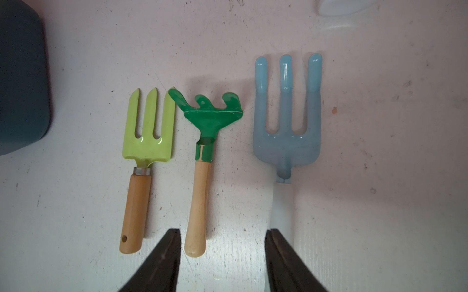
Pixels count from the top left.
### Find the distance between the pale wooden handle @ <140, 181> and the camera. Tell me briefly.
The camera is 19.0 cm from the pale wooden handle @ <140, 181>.

### Next target the pale blue hand fork @ <285, 149>: what gripper-frame move gets the fingertips there? Tell me briefly.
5.6 cm to the right, 1.2 cm up and 8.2 cm forward to get there.

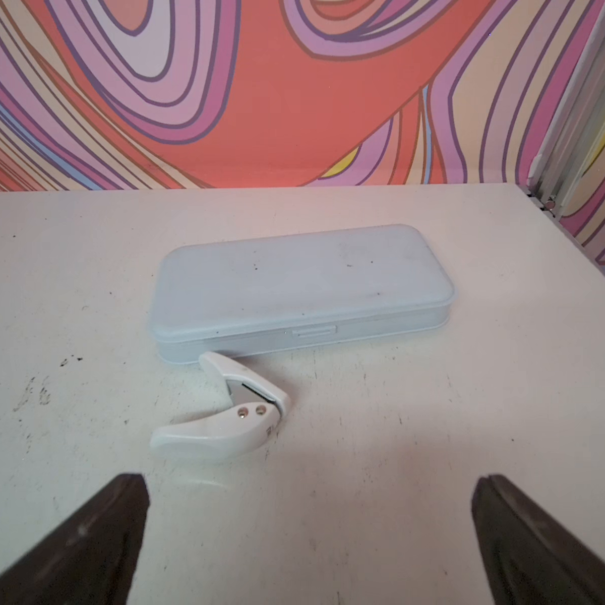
### Find the distance between the storage box @ <267, 295> and the camera. Tell me briefly.
The camera is 22.0 cm from the storage box @ <267, 295>.

